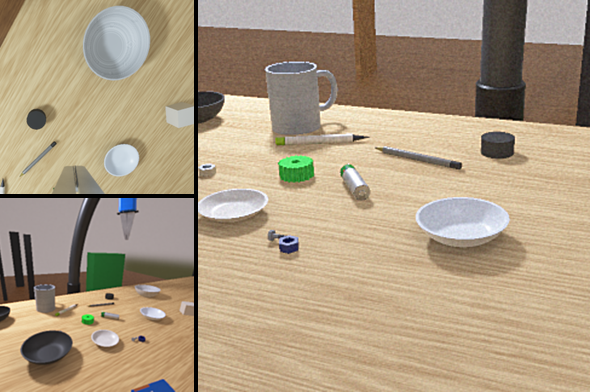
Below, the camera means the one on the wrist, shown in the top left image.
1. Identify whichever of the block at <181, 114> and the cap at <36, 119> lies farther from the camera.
The block, by depth.
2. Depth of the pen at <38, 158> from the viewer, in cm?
Estimated at 43.3 centimetres.
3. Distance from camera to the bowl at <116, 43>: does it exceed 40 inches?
No.
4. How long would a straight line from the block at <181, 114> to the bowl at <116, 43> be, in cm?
~23.3 centimetres
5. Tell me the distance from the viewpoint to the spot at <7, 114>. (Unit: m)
The spot at <7, 114> sits about 0.401 metres away.
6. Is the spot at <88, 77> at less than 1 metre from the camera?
Yes.
